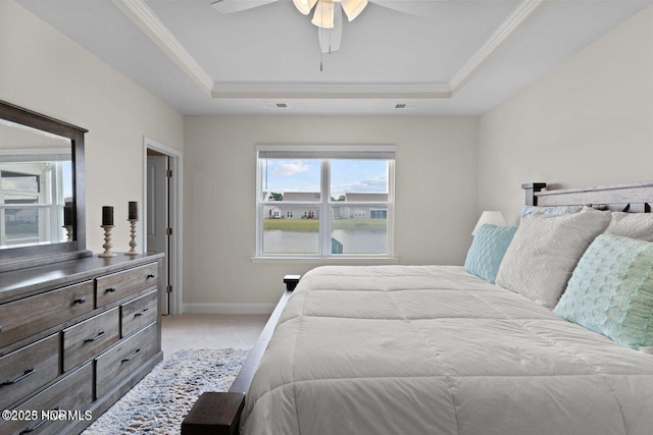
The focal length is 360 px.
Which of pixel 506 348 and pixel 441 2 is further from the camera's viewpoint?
pixel 441 2

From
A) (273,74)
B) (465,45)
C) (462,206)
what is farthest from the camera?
(462,206)

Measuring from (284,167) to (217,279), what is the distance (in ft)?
5.43

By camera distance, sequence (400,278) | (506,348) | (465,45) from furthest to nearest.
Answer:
1. (465,45)
2. (400,278)
3. (506,348)

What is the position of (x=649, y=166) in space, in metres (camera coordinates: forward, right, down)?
(2.10, 1.89, -0.30)

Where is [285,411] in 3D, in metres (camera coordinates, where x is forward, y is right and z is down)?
(1.02, -0.12, 0.55)

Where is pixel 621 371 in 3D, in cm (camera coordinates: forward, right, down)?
(109, 90, 47)

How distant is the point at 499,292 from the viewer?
2047 millimetres

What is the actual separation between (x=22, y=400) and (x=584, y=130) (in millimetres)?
3737

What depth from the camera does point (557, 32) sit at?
94.7 inches

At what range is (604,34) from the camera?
7.94 ft

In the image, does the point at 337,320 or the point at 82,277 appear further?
the point at 82,277

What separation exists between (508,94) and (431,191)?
1.38m

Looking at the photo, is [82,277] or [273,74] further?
[273,74]

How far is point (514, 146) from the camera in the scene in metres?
3.66

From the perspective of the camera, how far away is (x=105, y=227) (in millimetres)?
2562

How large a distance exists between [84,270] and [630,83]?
3467 millimetres

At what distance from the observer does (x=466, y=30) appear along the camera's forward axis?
2695mm

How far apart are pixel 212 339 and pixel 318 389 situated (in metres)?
2.87

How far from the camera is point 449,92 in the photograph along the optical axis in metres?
3.82

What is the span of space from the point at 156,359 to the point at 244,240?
6.11ft

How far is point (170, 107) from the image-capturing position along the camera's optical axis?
4129mm

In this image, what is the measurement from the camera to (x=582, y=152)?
2664 mm
